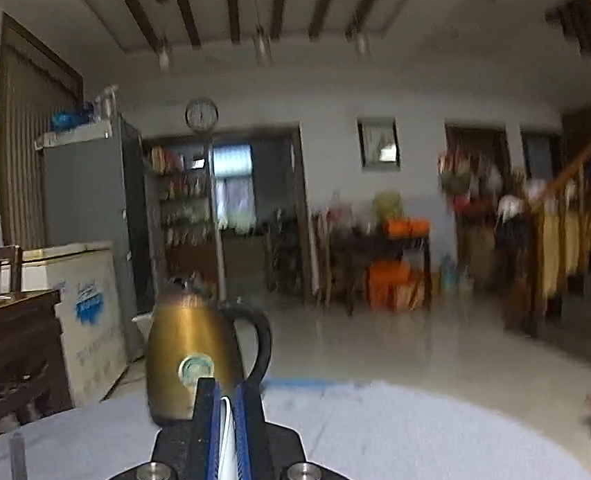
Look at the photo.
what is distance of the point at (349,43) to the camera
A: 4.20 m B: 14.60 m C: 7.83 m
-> A: 4.20 m
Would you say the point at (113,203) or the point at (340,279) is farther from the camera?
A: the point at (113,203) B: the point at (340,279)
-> B: the point at (340,279)
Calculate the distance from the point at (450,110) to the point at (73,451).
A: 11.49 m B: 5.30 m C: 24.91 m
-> B: 5.30 m
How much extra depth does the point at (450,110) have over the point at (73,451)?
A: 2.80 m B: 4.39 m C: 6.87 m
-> B: 4.39 m
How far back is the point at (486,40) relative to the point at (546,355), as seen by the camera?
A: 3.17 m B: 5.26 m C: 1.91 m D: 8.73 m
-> C: 1.91 m
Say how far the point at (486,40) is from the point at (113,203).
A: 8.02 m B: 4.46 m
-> B: 4.46 m
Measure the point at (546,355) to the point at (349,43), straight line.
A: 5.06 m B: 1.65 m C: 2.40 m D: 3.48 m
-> D: 3.48 m
